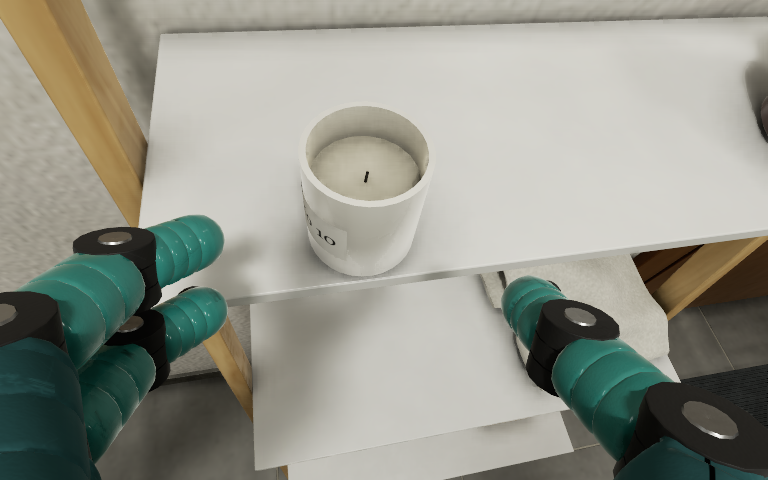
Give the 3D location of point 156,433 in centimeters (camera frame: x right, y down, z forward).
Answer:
(-57.4, 48.8, 106.7)

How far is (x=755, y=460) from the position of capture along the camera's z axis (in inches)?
2.63

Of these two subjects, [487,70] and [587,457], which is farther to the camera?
[587,457]

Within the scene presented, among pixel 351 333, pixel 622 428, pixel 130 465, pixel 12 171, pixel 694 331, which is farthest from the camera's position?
pixel 694 331

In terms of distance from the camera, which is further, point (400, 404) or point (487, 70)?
point (400, 404)

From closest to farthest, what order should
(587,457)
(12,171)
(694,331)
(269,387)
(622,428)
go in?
(622,428) → (12,171) → (269,387) → (587,457) → (694,331)

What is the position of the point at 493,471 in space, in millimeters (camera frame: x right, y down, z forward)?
(283, 598, 1093)

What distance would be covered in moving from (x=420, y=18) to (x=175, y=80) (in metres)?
0.20

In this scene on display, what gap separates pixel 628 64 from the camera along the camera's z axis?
13.67 inches

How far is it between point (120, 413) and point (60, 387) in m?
0.04

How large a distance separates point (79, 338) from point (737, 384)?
5.495ft

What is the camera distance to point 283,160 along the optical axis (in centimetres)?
26.6

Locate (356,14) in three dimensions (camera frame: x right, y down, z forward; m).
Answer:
(-0.022, -0.177, 0.333)

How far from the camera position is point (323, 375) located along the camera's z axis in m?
0.54

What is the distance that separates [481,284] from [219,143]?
1.490ft

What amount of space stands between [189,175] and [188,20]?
0.14 m

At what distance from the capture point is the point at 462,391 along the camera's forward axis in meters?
0.55

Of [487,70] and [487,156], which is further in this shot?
[487,70]

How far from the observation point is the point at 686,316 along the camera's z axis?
136.7 centimetres

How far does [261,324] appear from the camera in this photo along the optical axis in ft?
1.86

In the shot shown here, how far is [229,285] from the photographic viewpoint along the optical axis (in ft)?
0.73

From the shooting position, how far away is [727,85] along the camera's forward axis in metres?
0.34

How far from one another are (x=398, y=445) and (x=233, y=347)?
0.52m
